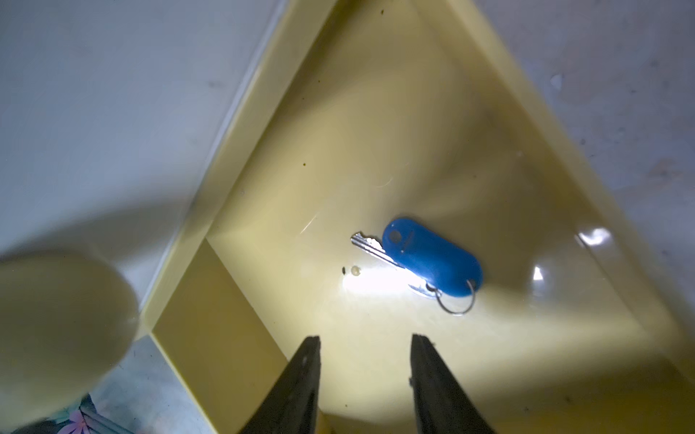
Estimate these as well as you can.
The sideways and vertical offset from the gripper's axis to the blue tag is 2.7 centimetres to the right and 2.3 centimetres up.
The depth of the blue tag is 11.4 centimetres.
